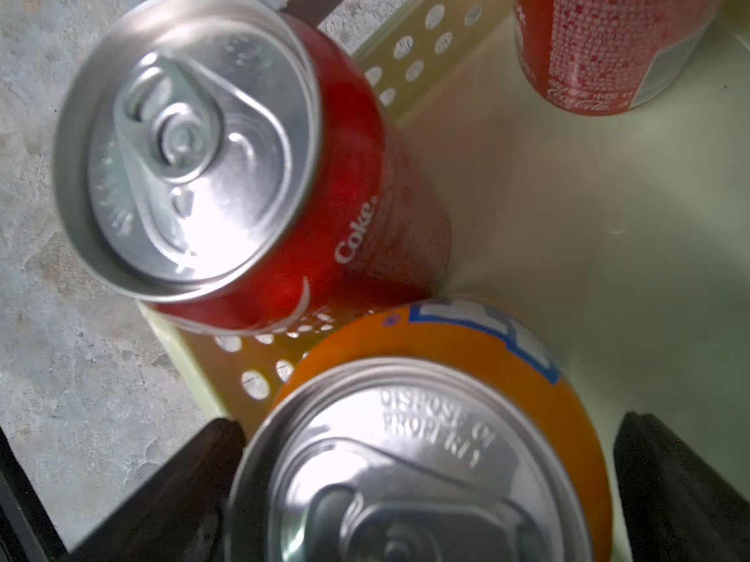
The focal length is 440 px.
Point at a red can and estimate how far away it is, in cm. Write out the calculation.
Position in the image: (250, 205)
Endpoints: (90, 268), (372, 96)
Size in pixels = √((372 − 90)² + (268 − 96)²) = 330 px
Actual size ≈ 6.2 cm
Distance from the camera = focal length × actual size / size in pixels = 440 × 6.2 / 330 = 8.3 cm
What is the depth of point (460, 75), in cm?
19.1
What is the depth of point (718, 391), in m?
0.155
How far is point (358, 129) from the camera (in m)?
0.088
